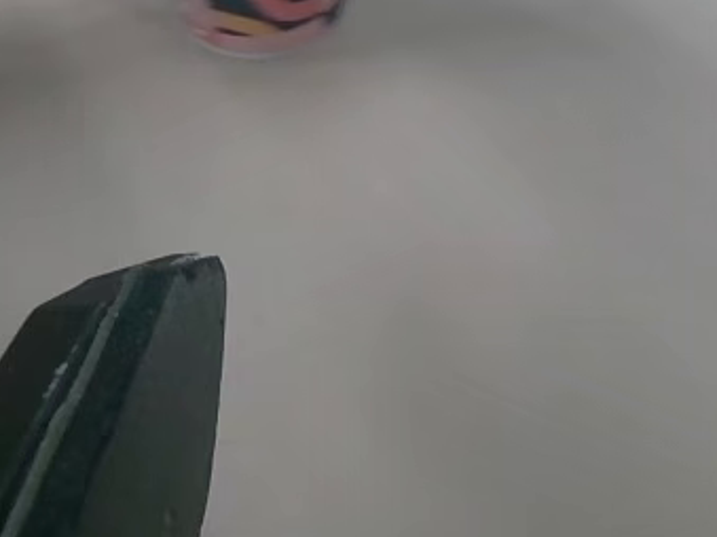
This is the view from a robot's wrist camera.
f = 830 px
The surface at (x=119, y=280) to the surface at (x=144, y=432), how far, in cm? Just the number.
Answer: 1.6
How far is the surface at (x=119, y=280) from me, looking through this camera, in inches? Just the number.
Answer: 3.2
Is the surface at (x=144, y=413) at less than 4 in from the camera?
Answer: yes
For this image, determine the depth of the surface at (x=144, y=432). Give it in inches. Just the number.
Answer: 2.8
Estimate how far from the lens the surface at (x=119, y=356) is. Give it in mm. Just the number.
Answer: 71
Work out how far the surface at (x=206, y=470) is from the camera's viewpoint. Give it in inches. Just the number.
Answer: 3.6
